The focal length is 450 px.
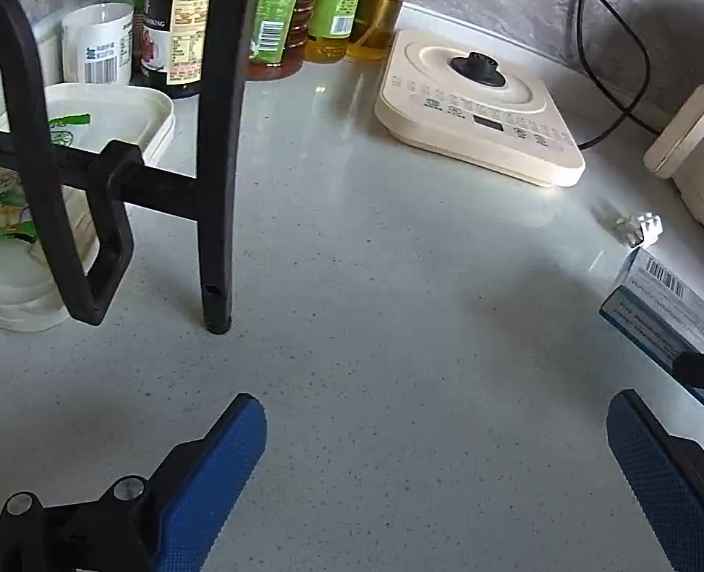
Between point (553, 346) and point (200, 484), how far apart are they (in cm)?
19.3

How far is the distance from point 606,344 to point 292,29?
12.60 inches

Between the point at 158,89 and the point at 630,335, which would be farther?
the point at 158,89

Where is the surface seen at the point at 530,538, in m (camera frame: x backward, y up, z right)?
(-0.148, -0.103, 0.067)

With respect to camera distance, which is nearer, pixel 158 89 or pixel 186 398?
pixel 186 398

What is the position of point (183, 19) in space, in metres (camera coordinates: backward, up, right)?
(-0.246, 0.174, -0.122)

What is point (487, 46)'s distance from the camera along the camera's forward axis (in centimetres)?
43.2

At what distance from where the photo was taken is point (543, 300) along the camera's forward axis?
23.7 centimetres

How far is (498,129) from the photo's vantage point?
0.306 meters

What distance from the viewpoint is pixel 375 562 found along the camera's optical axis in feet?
0.445

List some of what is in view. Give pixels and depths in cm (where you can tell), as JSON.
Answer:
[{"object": "black rack leg", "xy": [221, 99], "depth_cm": 10.4}, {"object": "green snack packet", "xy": [3, 205]}, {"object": "shallow white tray", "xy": [95, 121], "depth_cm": 22.6}, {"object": "speckled countertop", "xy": [405, 389], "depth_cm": 18.5}]

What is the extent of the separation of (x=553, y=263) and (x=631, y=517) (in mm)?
163

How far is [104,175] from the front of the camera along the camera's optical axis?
0.125m

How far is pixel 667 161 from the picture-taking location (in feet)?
1.126

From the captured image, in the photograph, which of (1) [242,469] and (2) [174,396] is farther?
(2) [174,396]

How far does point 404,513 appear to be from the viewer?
0.491ft

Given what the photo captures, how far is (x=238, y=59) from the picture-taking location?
9.6 cm

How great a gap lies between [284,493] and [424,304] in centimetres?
11.4
